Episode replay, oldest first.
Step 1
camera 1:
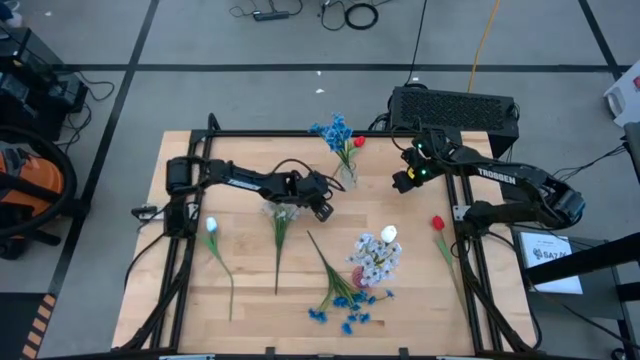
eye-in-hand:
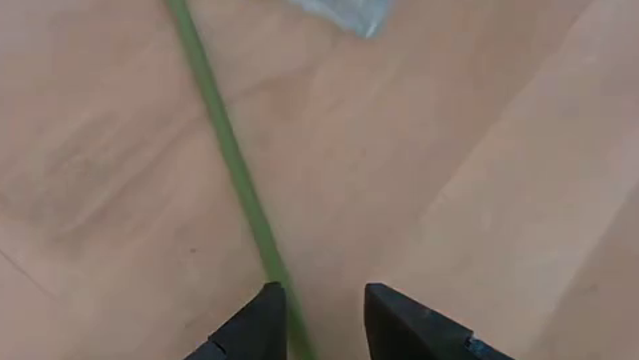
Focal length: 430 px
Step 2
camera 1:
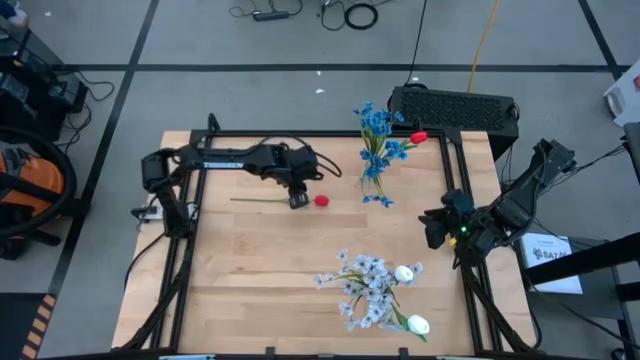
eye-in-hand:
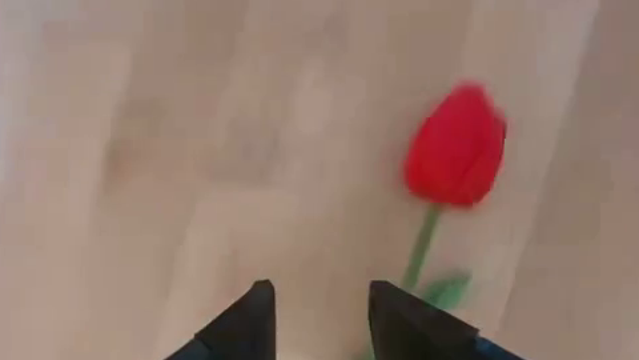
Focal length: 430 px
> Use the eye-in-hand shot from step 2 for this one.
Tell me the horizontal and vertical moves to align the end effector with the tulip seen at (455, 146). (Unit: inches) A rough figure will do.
Right by 2 in; up by 1 in
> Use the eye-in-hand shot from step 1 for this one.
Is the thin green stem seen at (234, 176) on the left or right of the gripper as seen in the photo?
Left
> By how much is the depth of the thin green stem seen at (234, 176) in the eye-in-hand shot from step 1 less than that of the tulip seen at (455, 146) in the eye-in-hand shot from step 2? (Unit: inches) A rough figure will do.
2 in
